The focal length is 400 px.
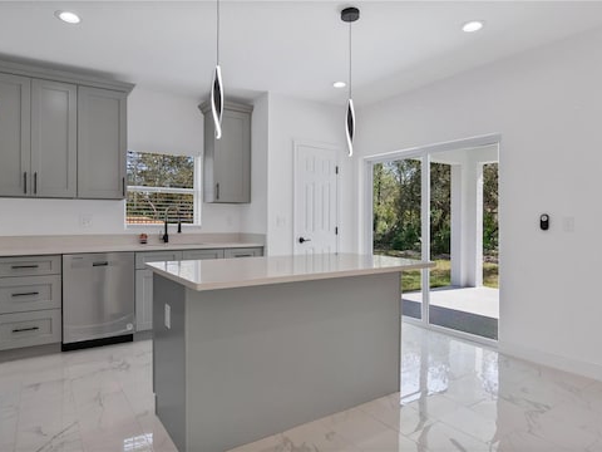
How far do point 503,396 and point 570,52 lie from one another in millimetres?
2712

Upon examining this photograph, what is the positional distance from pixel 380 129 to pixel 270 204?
1640 millimetres

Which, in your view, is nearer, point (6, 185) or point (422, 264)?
point (422, 264)

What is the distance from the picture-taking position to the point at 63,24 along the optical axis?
2.92 m

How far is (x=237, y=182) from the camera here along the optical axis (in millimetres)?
4783

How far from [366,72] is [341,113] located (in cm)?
123

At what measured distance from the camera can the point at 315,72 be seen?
4043mm

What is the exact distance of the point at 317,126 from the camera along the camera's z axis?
5.07m

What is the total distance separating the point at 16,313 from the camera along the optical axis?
324 centimetres

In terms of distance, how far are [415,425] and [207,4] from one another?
3.00m

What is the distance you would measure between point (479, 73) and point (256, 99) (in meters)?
2.38

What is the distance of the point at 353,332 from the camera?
8.54ft

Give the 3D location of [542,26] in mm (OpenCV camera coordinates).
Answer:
(1816, -1503, 3197)

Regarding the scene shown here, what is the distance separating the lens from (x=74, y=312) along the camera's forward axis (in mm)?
3485

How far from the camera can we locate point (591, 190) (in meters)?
3.28

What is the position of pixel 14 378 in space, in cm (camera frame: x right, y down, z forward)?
(-213, 113, 287)

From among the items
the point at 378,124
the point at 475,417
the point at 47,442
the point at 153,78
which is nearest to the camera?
the point at 47,442

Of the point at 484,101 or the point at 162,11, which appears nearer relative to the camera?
the point at 162,11

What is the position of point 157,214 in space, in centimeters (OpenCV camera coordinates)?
(-166, -14, 456)

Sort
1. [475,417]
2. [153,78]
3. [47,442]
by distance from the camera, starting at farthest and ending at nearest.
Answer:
[153,78] > [475,417] > [47,442]

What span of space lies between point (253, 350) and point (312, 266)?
57 cm

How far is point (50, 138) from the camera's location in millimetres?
3635

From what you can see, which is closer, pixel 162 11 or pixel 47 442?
pixel 47 442
